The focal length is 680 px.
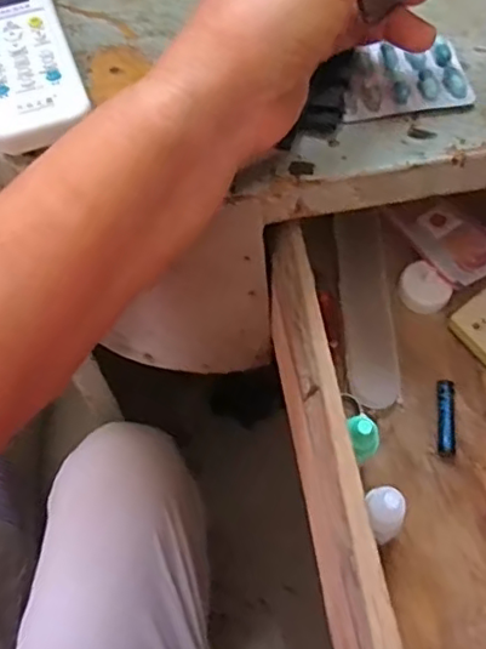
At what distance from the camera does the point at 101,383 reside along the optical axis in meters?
0.638

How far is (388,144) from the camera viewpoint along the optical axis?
0.316 metres

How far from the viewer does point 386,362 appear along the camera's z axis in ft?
1.316

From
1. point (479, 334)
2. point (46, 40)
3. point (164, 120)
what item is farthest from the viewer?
point (479, 334)

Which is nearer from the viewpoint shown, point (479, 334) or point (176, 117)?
point (176, 117)

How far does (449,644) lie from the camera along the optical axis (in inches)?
13.45

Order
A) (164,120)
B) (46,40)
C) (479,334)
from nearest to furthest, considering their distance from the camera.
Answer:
1. (164,120)
2. (46,40)
3. (479,334)

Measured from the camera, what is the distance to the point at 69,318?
0.911ft

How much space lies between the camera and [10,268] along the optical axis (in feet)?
0.839

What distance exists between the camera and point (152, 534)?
0.568 meters

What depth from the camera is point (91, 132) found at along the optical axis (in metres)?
0.256

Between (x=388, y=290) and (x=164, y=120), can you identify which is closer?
(x=164, y=120)

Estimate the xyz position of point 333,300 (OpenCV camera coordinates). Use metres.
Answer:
(0.056, -0.016, 0.414)

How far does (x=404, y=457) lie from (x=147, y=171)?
22.1 centimetres

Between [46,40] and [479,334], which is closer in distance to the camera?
[46,40]

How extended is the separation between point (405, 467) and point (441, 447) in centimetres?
2.3

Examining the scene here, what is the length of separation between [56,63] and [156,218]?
0.116 metres

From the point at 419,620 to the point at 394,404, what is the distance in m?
0.110

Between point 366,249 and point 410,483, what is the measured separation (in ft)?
0.471

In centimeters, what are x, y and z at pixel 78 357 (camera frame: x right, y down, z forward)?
(-7.3, 1.4, 30.3)

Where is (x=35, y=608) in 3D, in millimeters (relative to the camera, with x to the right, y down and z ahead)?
(-164, 223, 555)

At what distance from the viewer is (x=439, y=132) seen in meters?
0.317

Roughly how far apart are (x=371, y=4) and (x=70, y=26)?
173mm
